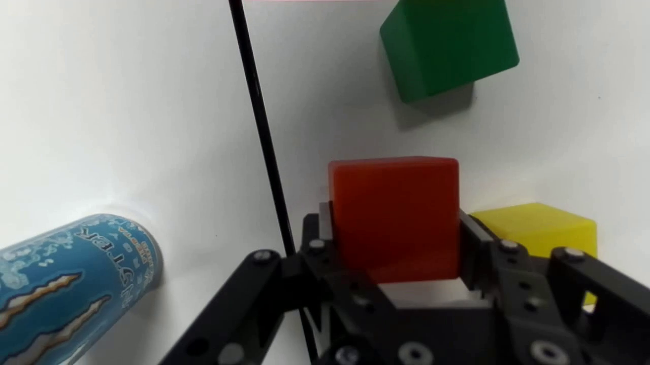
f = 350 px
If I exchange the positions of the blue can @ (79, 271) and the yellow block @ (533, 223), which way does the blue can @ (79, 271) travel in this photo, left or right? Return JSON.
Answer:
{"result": "right"}
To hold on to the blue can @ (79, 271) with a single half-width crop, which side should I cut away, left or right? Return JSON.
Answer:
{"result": "right"}
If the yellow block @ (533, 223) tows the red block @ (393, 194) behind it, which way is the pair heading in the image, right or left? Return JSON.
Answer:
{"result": "right"}
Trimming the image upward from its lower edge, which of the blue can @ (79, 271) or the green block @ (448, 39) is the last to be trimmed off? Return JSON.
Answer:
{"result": "the green block"}
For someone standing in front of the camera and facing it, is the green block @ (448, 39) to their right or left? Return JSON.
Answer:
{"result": "left"}
